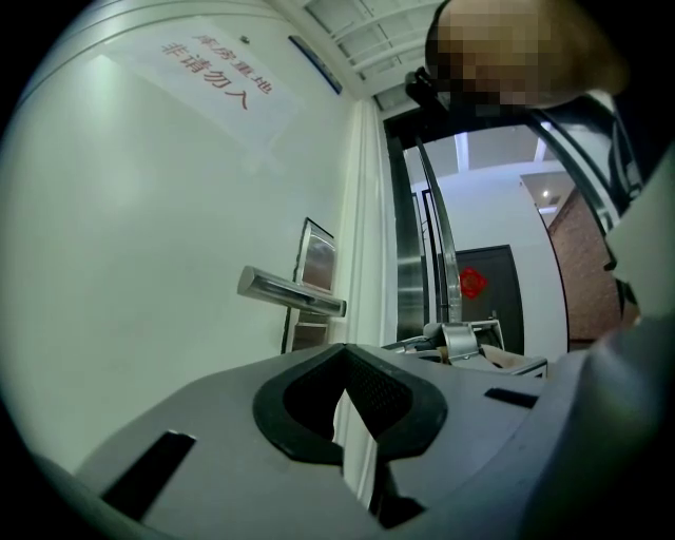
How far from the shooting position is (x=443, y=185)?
10.635ft

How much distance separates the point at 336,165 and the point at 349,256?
226mm

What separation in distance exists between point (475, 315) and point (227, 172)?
3.32 meters

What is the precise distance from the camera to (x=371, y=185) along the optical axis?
0.38 m

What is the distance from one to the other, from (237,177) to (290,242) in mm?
104

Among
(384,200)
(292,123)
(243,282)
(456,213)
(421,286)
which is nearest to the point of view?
(243,282)

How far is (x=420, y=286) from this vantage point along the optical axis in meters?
0.52

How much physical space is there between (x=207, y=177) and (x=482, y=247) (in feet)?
12.18

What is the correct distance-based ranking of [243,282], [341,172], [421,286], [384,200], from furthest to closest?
1. [421,286]
2. [384,200]
3. [341,172]
4. [243,282]

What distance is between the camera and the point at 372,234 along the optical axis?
0.33 meters

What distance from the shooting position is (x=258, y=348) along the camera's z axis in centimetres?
15.5

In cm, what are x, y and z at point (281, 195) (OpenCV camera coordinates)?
(-8.0, -10.2, 20.1)

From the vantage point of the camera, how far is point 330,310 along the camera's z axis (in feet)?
0.54

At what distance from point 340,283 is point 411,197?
0.63m

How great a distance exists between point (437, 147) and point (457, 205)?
4.606 ft

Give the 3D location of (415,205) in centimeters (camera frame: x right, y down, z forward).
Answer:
(34.8, -29.4, 65.9)

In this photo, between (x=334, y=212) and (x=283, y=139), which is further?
(x=334, y=212)

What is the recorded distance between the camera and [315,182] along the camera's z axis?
0.871ft

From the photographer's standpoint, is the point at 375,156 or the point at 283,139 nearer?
the point at 283,139

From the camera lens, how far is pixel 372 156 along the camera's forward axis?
42.4 cm

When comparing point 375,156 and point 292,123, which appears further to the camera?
point 375,156

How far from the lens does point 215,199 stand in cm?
12.9

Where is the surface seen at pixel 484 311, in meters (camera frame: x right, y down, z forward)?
(2.480, 0.725, 2.102)
